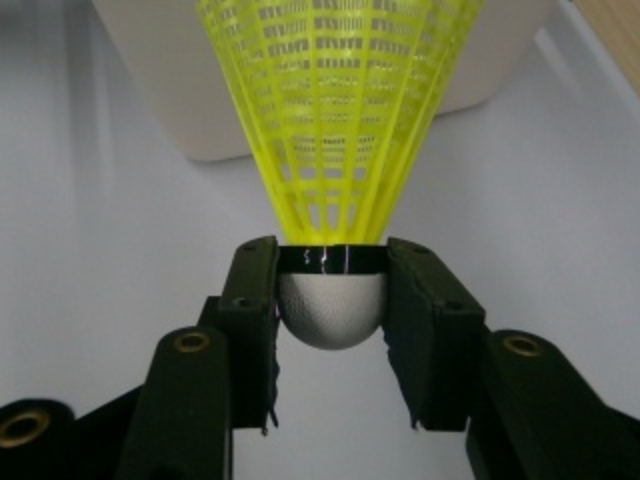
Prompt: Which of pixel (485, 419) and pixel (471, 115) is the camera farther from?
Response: Pixel (471, 115).

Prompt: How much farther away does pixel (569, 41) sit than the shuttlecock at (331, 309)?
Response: Around 0.273 m.

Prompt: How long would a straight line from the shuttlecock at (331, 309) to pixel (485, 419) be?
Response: Around 0.032 m.

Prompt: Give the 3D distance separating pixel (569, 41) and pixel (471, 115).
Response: Around 0.114 m.

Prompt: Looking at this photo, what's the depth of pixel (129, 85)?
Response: Around 0.326 m.

